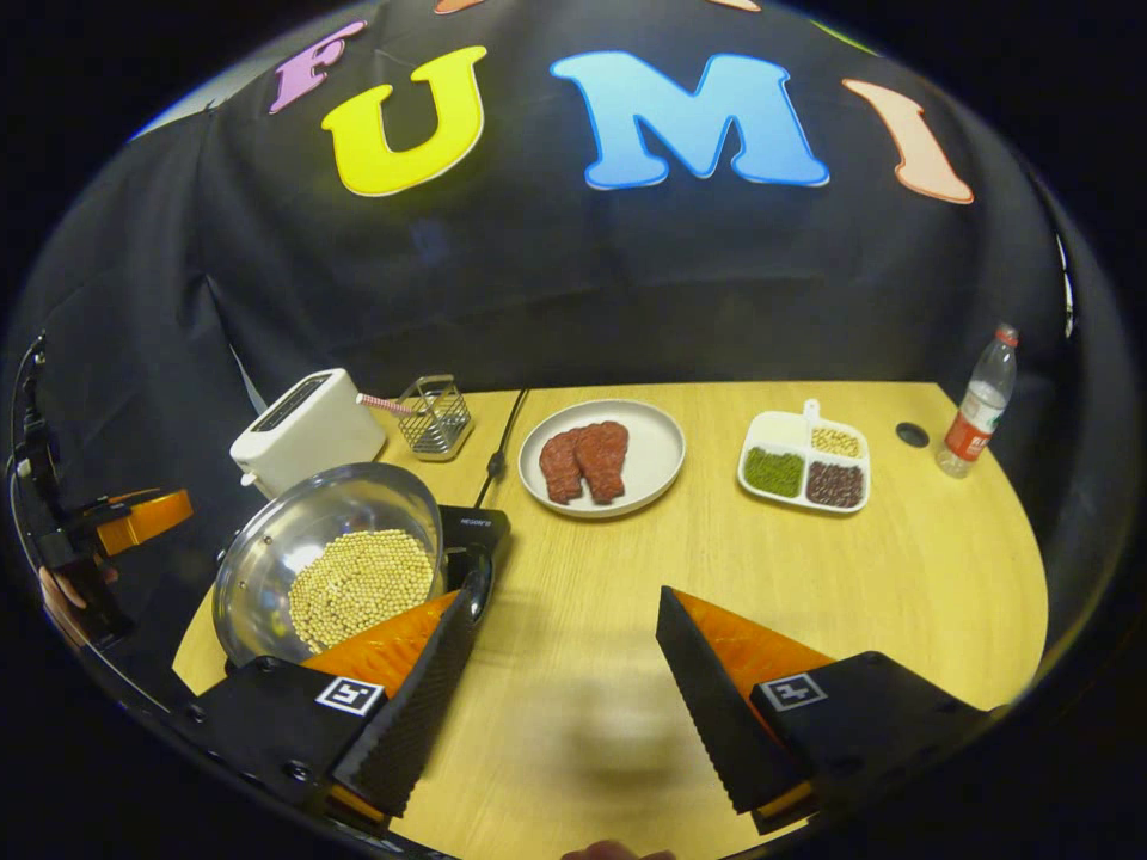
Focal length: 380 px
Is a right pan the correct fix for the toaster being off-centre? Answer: no
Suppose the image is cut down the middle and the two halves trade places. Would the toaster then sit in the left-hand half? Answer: no
